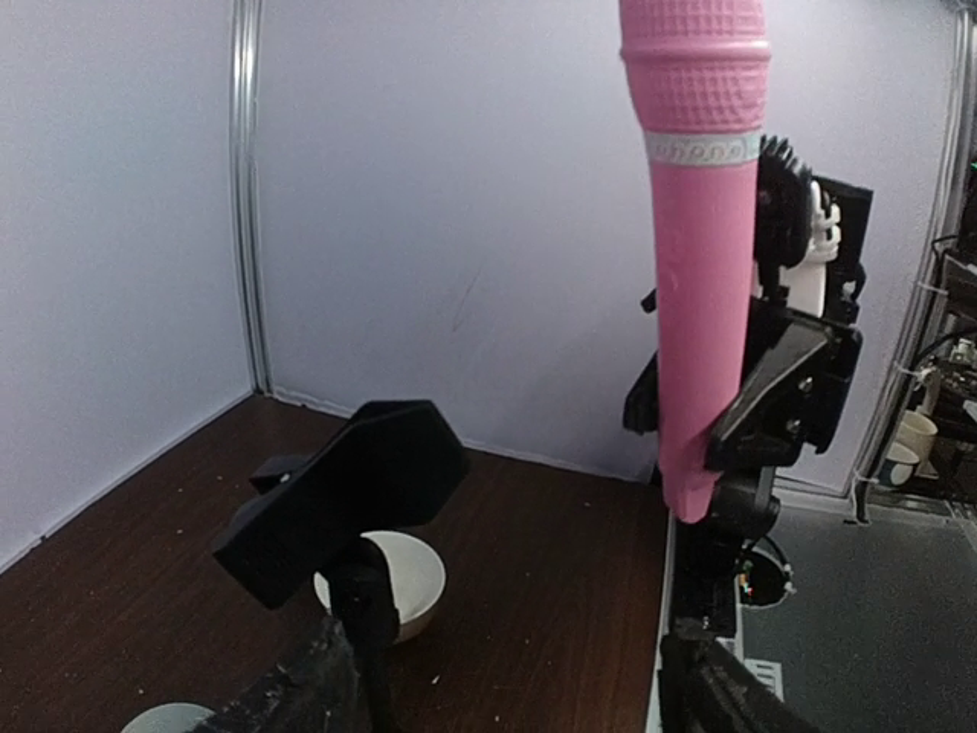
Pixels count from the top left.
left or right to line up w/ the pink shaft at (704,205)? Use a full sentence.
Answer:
Measured against the claw, the pink shaft at (704,205) lies right.
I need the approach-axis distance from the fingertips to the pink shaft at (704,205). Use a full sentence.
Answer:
The pink shaft at (704,205) lies ahead of the gripper tips, along the gripper axis, by 0.08 m.
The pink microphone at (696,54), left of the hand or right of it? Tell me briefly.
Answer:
The pink microphone at (696,54) lies to the gripper's right.
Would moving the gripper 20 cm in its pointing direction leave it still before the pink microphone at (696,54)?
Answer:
No.
